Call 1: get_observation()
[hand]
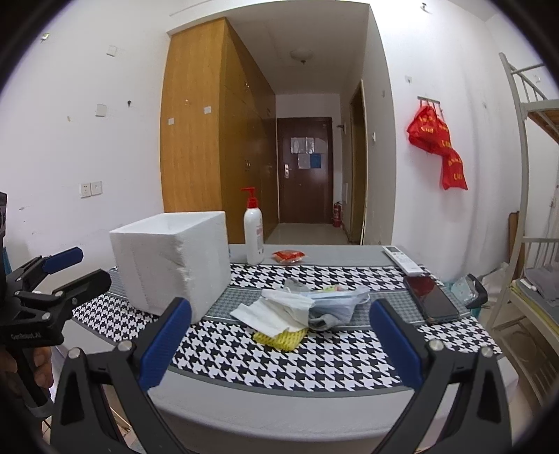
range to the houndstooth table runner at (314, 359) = 0.25 metres
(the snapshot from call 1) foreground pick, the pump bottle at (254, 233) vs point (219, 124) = the pump bottle at (254, 233)
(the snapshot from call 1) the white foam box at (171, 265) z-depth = 0.29 metres
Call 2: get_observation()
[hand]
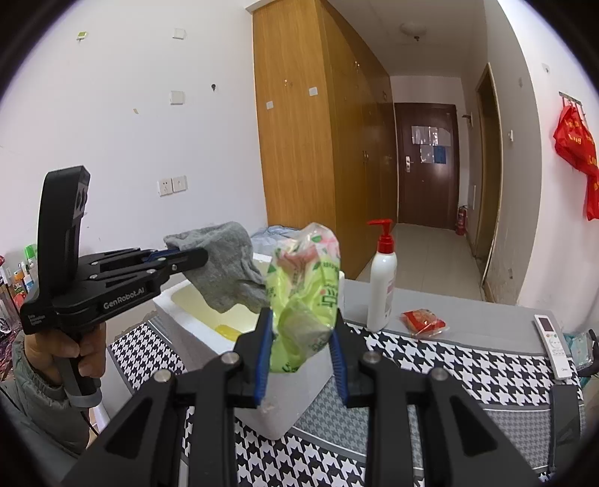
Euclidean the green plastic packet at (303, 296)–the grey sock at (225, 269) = 0.14 metres
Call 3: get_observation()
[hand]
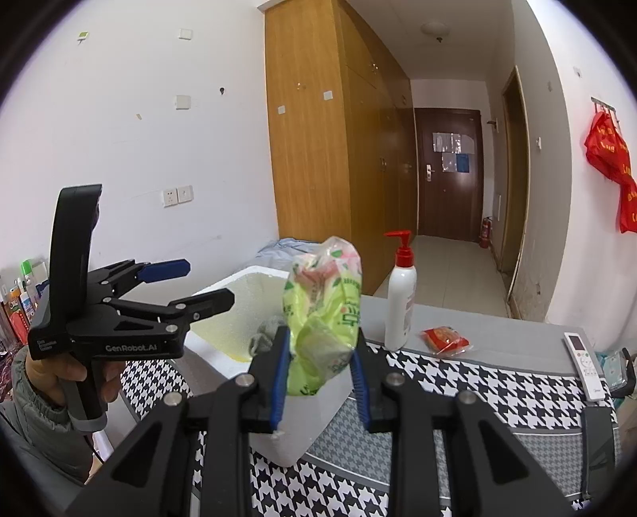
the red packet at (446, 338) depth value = 0.36 metres
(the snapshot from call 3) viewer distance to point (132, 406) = 0.27 metres
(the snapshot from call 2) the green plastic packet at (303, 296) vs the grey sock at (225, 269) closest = the green plastic packet
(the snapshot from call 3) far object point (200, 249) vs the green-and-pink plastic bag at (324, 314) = point (200, 249)
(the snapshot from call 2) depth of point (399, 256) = 2.43 metres
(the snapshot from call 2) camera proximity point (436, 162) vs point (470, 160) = point (470, 160)
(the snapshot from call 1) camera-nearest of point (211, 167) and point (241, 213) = point (211, 167)
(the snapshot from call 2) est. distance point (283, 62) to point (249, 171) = 0.88 metres
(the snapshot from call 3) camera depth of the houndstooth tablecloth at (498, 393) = 0.25 metres
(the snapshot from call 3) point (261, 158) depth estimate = 1.50 metres
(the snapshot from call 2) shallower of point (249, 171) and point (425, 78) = point (249, 171)
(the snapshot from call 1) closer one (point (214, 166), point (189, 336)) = point (189, 336)
